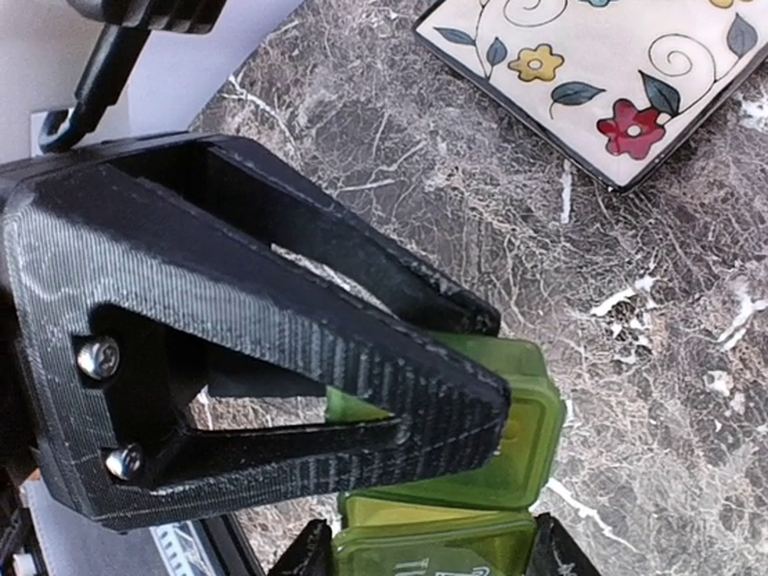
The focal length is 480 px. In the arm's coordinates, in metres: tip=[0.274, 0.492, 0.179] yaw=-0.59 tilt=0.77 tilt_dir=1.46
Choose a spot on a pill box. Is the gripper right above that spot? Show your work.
Pill box: pixel (443, 564)
Spot straight below the gripper: (431, 541)
Gap right in the image ≈ 0.007 m
Gap up in the image ≈ -0.001 m
Image right, in the arm's axes = (cos(yaw), sin(yaw)) = (cos(-0.59), sin(-0.59)) = (0.831, -0.556)
Image up, in the arm's axes = (-sin(yaw), cos(yaw)) = (0.556, 0.831)
Move = gap right × image right + gap up × image up = 0.007 × (0.831, -0.556) + (-0.001) × (0.556, 0.831) = (0.005, -0.005) m
Target = tip + move = (0.274, 0.492) + (0.005, -0.005) = (0.279, 0.487) m
Length of the move = √(0.005² + (-0.005)²) = 0.007 m
Lined up (within 0.02 m)? 0.007 < 0.02, so yes
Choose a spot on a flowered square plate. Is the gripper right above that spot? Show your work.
Flowered square plate: pixel (623, 65)
Spot straight below the gripper: (431, 541)
Gap right in the image ≈ 0.063 m
Gap up in the image ≈ 0.225 m
Image right, in the arm's axes = (cos(yaw), sin(yaw)) = (cos(-0.59), sin(-0.59)) = (0.831, -0.556)
Image up, in the arm's axes = (-sin(yaw), cos(yaw)) = (0.556, 0.831)
Move = gap right × image right + gap up × image up = 0.063 × (0.831, -0.556) + 0.225 × (0.556, 0.831) = (0.177, 0.152) m
Target = tip + move = (0.274, 0.492) + (0.177, 0.152) = (0.451, 0.644) m
Length of the move = √(0.177² + 0.152²) = 0.233 m
Lined up (within 0.02 m)? 0.233 ≥ 0.02, so no
